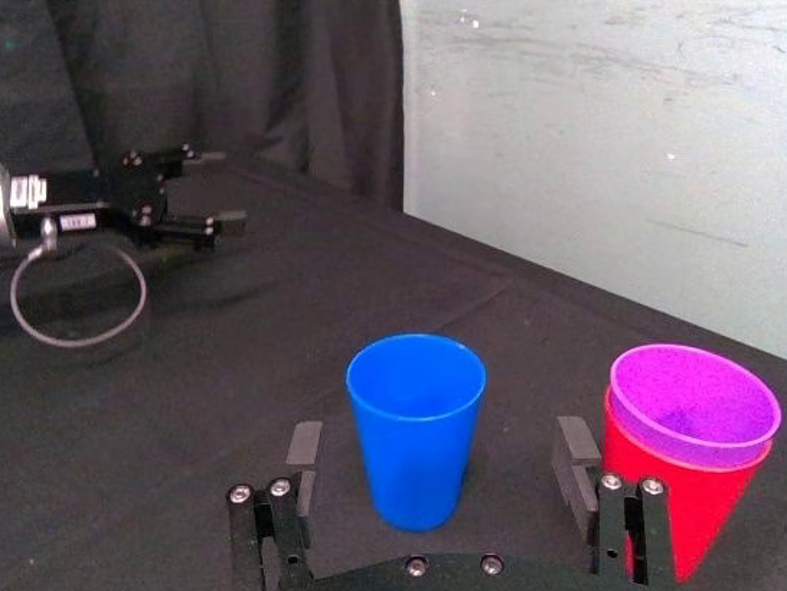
Would you say the blue cup at pixel (415, 385) is wider than 10 centimetres?
no
I'm curious how long the blue cup at pixel (415, 385) is. Write numbers in words.
nine centimetres
Depth to the purple cup at pixel (683, 400), please. Write numbers in words.
twenty-seven centimetres
